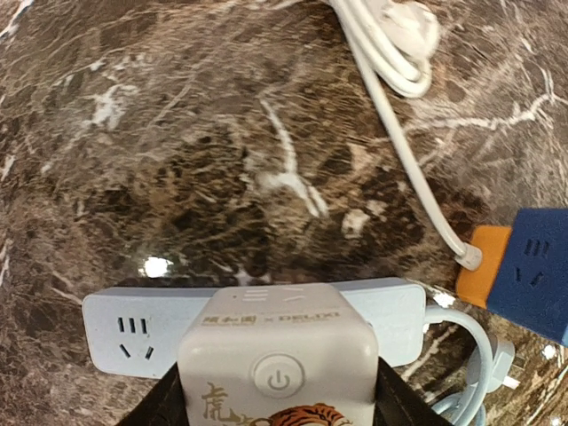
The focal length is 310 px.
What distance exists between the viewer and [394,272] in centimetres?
16.1

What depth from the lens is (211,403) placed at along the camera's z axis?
0.072 meters

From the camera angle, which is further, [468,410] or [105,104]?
[105,104]

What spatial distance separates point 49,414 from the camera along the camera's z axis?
0.500ft

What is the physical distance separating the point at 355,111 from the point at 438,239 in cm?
8.9

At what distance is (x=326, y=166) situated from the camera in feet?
0.528

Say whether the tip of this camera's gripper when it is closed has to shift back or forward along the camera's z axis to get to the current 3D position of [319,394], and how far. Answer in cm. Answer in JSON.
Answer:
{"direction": "back", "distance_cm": 2.0}

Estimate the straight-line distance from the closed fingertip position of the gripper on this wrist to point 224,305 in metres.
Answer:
0.031

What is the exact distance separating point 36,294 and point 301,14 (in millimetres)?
249

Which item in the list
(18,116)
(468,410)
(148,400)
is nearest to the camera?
(148,400)

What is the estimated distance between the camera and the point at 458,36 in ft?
0.543

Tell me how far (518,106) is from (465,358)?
0.184m

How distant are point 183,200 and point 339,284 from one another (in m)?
0.092

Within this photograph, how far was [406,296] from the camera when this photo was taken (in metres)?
0.132

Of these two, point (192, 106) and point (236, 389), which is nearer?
point (236, 389)

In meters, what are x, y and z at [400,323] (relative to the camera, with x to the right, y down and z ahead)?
(0.060, 0.052, 0.132)

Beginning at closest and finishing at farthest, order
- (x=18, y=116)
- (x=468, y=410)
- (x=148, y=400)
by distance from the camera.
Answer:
(x=148, y=400) → (x=468, y=410) → (x=18, y=116)

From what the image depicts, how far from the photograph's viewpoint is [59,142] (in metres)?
0.156

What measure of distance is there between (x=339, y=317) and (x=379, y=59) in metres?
0.127

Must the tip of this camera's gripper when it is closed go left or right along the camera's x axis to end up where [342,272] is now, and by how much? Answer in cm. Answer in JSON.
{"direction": "right", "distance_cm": 3.3}

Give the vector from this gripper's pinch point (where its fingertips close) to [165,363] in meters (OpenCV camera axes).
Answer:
(-0.057, 0.019, 0.037)

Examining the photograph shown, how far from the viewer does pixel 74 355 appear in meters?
0.154

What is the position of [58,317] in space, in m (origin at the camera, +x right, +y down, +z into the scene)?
(-0.141, 0.067, 0.154)

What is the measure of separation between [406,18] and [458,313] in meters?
0.158

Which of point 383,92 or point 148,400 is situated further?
point 383,92

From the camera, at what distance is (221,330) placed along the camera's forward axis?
0.076m

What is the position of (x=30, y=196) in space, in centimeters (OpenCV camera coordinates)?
(-16.1, -1.1, 15.5)
